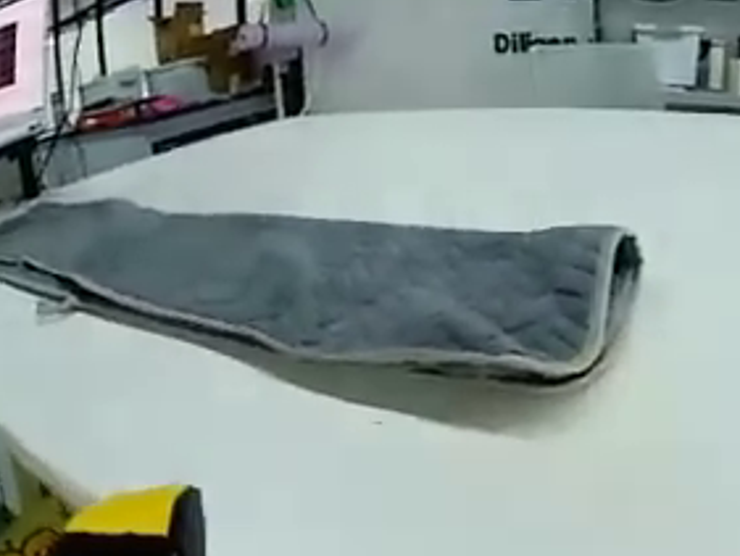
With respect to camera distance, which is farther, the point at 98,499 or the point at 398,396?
the point at 398,396

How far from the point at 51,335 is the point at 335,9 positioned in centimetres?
301.3

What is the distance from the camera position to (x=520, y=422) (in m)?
0.22

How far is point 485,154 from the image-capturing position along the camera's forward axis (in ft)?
2.44

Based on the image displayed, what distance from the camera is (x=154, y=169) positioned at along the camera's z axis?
0.98 meters

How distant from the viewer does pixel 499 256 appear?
0.34 meters

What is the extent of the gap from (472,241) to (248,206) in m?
0.32

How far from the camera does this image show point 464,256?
0.35 metres

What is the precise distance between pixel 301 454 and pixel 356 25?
3.08 meters

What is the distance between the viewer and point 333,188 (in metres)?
0.65

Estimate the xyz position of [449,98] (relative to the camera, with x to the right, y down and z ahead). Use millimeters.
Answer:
(415, -991, 2941)

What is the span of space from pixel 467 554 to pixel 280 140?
1.03 meters

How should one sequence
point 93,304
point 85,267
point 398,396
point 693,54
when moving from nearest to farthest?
point 398,396, point 93,304, point 85,267, point 693,54

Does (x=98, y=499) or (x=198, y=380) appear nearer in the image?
(x=98, y=499)

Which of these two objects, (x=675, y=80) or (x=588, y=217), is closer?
(x=588, y=217)

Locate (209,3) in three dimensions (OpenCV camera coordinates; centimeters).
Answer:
(-142.4, -214.1, 400.6)

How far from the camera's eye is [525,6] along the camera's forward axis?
2.55 m

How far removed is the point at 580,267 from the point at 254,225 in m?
0.28

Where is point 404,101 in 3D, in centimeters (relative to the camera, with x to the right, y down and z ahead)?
(16.9, -98.6, 301.0)

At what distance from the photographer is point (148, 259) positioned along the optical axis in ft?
1.41

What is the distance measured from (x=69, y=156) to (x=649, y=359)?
3.05 meters

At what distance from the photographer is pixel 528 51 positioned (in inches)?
104.32

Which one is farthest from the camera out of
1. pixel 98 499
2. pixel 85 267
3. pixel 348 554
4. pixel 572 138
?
pixel 572 138
